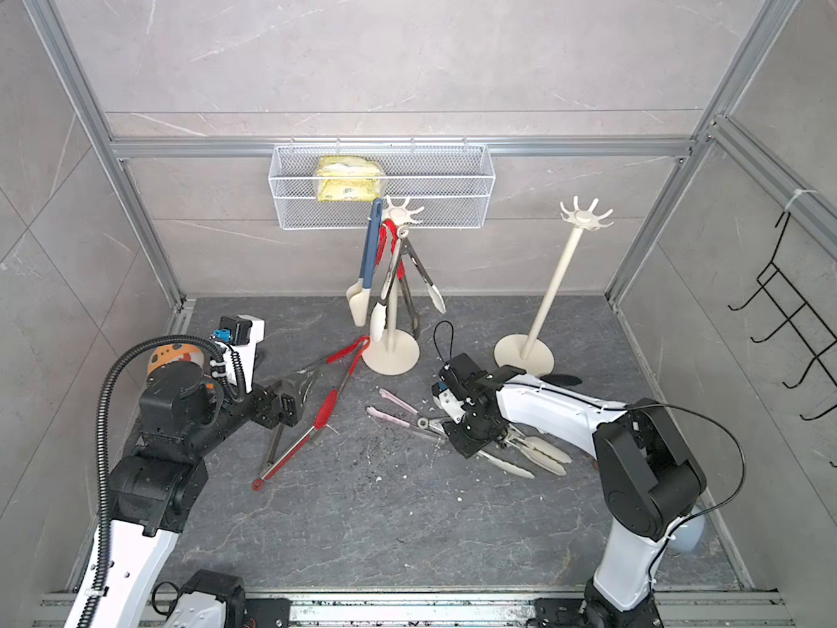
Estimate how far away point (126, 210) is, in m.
1.03
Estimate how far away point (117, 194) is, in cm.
99.7
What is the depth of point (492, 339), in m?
1.14
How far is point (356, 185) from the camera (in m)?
0.88
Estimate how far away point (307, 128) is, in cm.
92.1
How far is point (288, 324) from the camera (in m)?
1.18
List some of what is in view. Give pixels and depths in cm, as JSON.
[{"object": "white wire mesh basket", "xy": [337, 186], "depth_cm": 87.5}, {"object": "yellow packet in basket", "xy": [341, 178], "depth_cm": 88.8}]
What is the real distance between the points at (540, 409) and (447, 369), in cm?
20.3
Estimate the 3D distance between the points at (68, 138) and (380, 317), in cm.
65.8
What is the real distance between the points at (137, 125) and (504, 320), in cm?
93.3
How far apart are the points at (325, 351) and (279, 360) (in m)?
0.11
